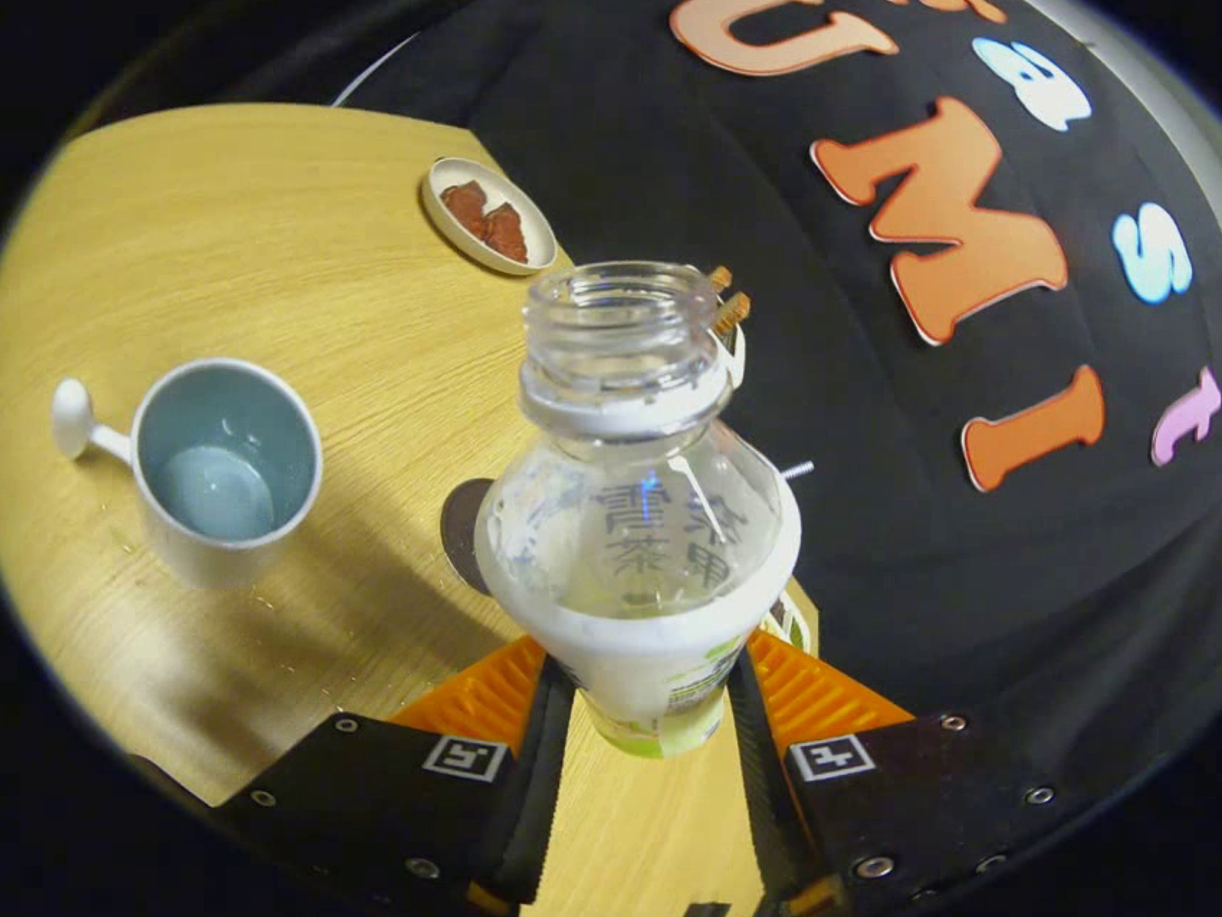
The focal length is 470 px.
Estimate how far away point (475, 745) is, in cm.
6.6
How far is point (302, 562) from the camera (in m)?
0.174
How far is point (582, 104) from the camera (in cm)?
53.7
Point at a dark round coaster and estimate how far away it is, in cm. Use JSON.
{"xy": [463, 532], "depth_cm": 27.6}
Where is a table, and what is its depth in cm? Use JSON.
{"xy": [296, 259], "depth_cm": 25.1}
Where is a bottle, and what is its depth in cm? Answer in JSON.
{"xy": [641, 532], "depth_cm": 7.7}
